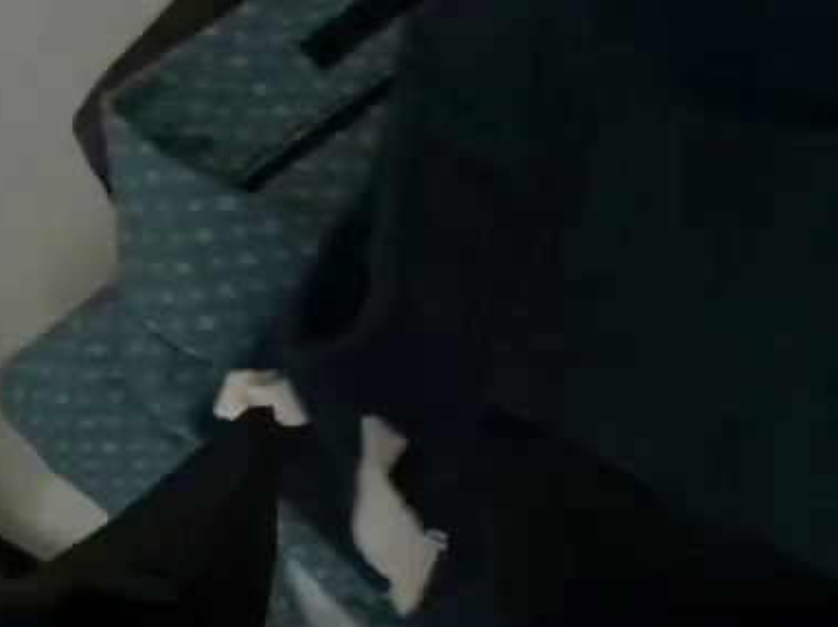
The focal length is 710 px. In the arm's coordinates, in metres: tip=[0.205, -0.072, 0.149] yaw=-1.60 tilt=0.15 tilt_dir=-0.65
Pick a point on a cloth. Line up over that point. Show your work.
Cloth: pixel (670, 196)
Spot straight below the gripper: (315, 271)
Offset right in the image ≈ 0.087 m
Offset up in the image ≈ 0.032 m
Image right, in the arm's axes = (cos(yaw), sin(yaw)) = (cos(-1.60), sin(-1.60)) = (-0.029, -1.000)
Image up, in the arm's axes = (-sin(yaw), cos(yaw)) = (1.000, -0.029)
Move = offset right × image right + offset up × image up = 0.087 × (-0.029, -1.000) + 0.032 × (1.000, -0.029) = (0.029, -0.088) m
Target = tip + move = (0.205, -0.072) + (0.029, -0.088) = (0.234, -0.160) m
Distance to move = √(0.029² + (-0.088)²) = 0.093 m
Lined up before the move (within 0.02 m)? 0.093 ≥ 0.02, so no
